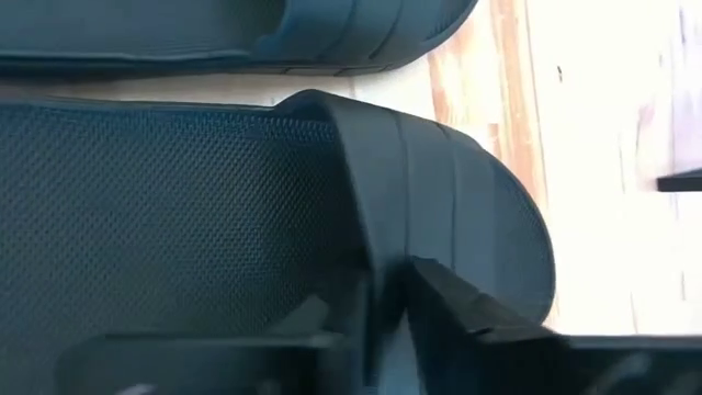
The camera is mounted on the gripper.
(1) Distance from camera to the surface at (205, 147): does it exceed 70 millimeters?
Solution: yes
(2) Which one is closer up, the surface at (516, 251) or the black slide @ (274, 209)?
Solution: The black slide @ (274, 209) is nearer.
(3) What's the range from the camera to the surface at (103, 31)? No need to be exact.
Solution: About 110 millimeters from the camera.
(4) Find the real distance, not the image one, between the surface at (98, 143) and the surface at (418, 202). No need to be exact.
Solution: I'd say 97 millimeters.
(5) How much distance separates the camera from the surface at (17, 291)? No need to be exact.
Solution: Roughly 99 millimeters.
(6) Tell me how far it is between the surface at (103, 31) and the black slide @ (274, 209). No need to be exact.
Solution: Around 77 millimeters.
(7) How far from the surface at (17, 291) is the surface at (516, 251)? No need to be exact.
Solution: About 169 millimeters.
